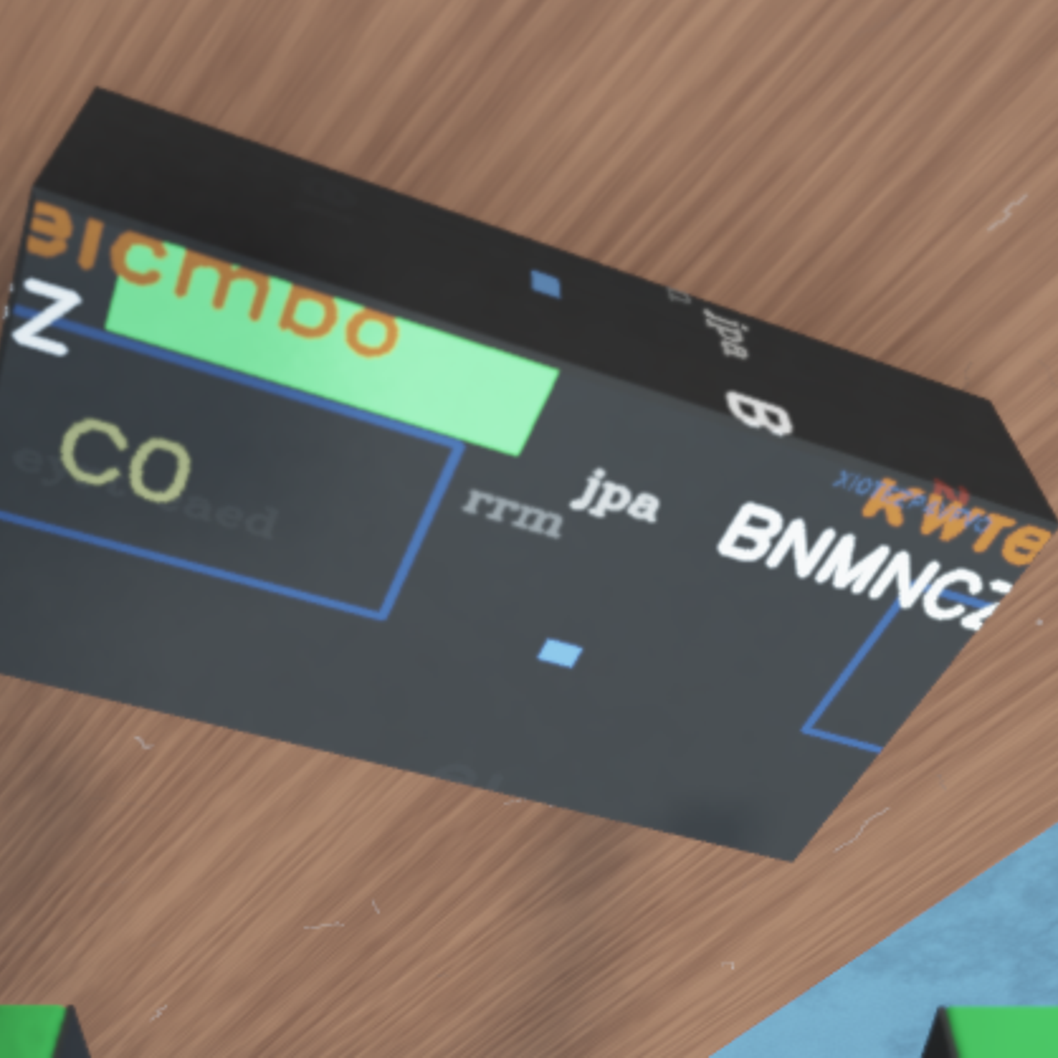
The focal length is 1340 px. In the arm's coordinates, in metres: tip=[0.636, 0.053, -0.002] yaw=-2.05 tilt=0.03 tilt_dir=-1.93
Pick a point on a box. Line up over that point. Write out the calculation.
Box: pixel (461, 497)
Spot straight below the gripper: (499, 639)
Offset right in the image ≈ -0.003 m
Offset up in the image ≈ 0.020 m
Image right, in the arm's axes = (cos(yaw), sin(yaw)) = (cos(-2.05), sin(-2.05)) = (-0.461, -0.887)
Image up, in the arm's axes = (-sin(yaw), cos(yaw)) = (0.887, -0.461)
Move = offset right · image right + offset up · image up = -0.003 · (-0.461, -0.887) + 0.020 · (0.887, -0.461) = (0.019, -0.007) m
New position = tip + move = (0.636, 0.053) + (0.019, -0.007) = (0.655, 0.046) m
Length of the move = √(0.019² + (-0.007)²) = 0.02025 m
Lined up to begin with (within 0.02 m)? 0.02025 ≥ 0.02, so no
